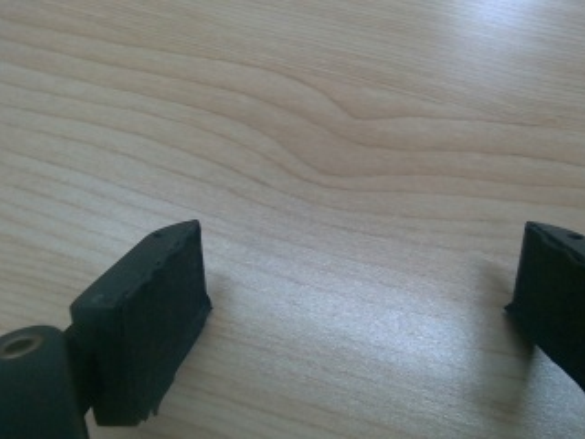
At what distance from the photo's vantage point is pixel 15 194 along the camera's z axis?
0.410 ft

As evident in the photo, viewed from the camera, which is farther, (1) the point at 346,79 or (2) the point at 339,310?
(1) the point at 346,79

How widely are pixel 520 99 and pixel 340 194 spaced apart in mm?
74

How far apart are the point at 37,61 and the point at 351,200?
0.427 feet

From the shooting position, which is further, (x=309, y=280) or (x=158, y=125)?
(x=158, y=125)

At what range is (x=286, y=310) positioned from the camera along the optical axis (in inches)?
3.99

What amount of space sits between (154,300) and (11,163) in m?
0.095

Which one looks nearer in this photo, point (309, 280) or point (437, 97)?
point (309, 280)

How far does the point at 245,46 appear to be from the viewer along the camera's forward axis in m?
0.152

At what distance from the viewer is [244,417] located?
0.295 ft

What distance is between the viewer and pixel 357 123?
0.427ft

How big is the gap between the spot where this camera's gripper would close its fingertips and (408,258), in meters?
0.015

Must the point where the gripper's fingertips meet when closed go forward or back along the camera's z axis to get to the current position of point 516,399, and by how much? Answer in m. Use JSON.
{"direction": "back", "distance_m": 0.025}

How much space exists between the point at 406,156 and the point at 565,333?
0.068 meters

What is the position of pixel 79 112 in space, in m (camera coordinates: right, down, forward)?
(-0.072, -0.036, 0.141)

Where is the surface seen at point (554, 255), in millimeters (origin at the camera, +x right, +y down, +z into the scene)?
(50, 7, 72)

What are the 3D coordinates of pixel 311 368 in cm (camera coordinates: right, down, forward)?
(0.5, 3.5, 9.4)

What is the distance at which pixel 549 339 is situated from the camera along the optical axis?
0.074m

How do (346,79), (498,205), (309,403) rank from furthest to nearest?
1. (346,79)
2. (498,205)
3. (309,403)

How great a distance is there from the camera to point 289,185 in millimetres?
120

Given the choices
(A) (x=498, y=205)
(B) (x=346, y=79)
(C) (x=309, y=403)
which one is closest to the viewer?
(C) (x=309, y=403)

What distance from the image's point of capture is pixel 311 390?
0.300ft

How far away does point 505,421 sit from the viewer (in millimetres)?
85

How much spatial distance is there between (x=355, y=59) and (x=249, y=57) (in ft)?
0.129

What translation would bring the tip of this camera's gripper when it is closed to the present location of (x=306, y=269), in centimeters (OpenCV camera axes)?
(-1.4, 0.7, -0.5)

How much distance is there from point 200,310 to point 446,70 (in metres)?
0.117

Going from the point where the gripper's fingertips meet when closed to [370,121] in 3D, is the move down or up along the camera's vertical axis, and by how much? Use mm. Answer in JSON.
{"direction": "up", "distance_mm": 39}
